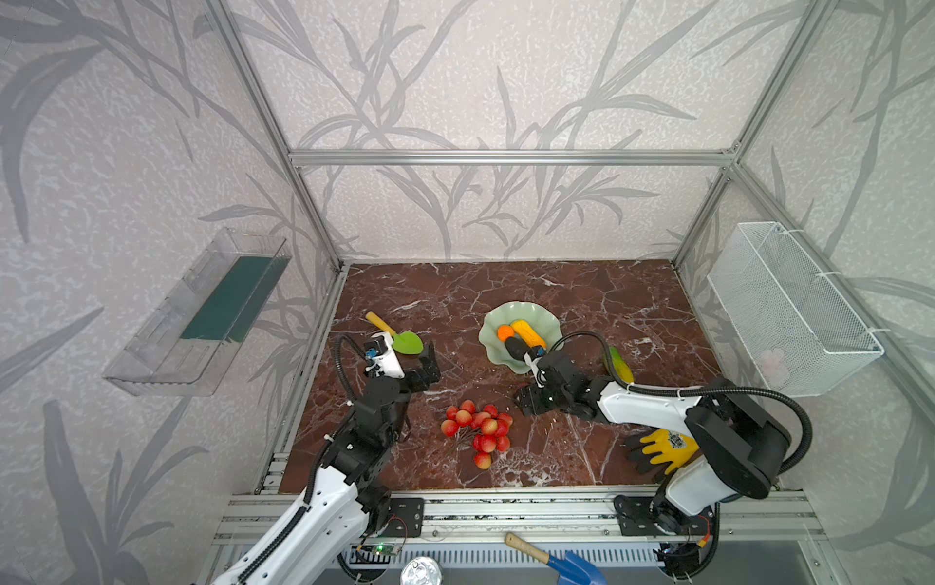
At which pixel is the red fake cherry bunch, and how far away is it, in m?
(487, 431), 0.783 m
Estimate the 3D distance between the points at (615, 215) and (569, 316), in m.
0.360
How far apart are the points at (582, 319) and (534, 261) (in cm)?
28.7
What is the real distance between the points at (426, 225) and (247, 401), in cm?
67.9
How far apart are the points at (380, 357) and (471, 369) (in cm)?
38.0
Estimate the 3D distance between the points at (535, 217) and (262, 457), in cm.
99.4
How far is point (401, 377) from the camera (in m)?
0.678
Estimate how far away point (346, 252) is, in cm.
124.1
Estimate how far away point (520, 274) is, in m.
1.208
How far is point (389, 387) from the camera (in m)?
0.579
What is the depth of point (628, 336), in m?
1.059
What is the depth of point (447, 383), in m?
0.955
